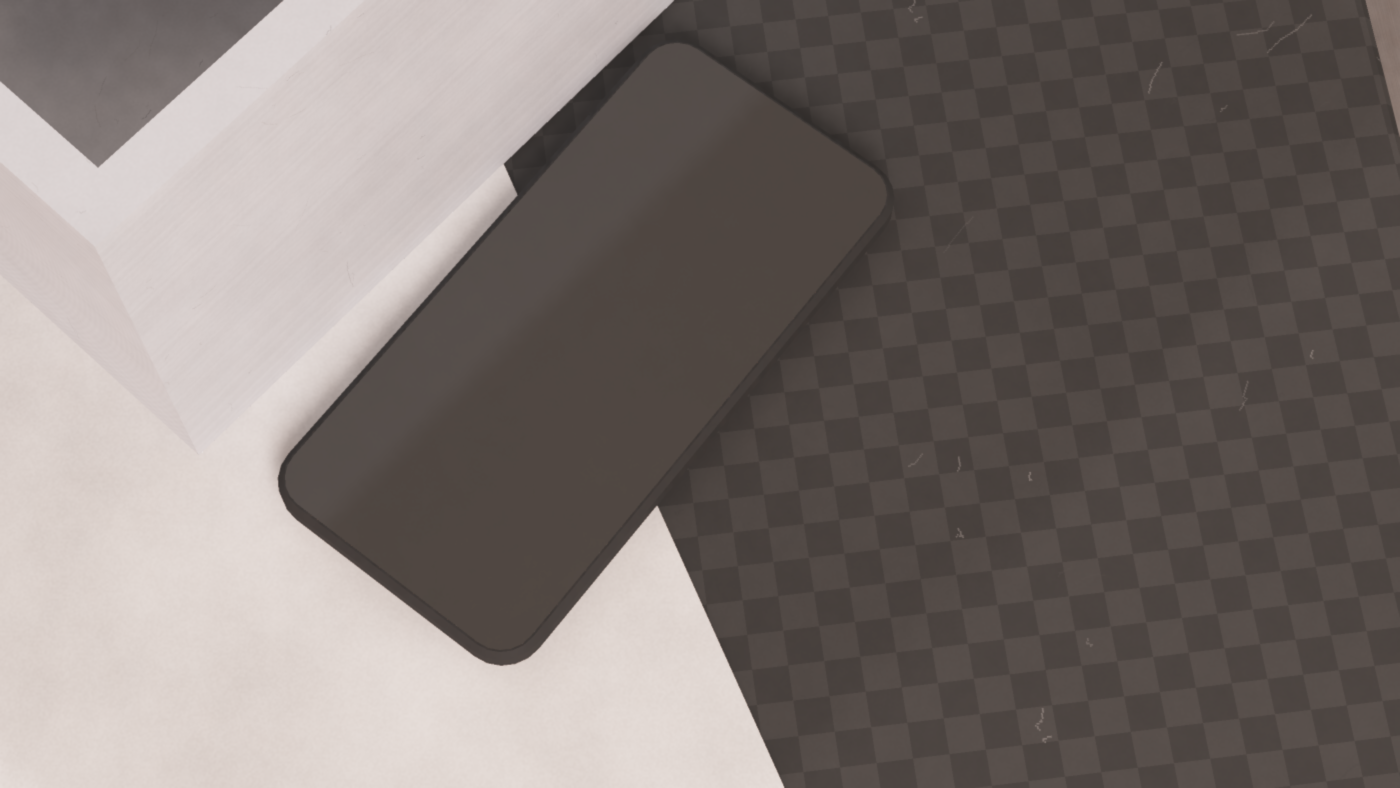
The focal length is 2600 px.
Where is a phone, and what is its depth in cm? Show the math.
Location: (585, 350)
Edge pixels: (384, 587), (783, 103)
Size in the image = √((783 - 384)² + (587 - 103)²) = 627 px
Physical size ≈ 15.8 cm
Depth = focal length · physical size / size in the image = 2600 · 15.8 / 627 = 65.5 cm
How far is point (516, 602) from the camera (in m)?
0.607
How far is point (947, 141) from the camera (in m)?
0.662
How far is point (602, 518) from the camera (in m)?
0.614
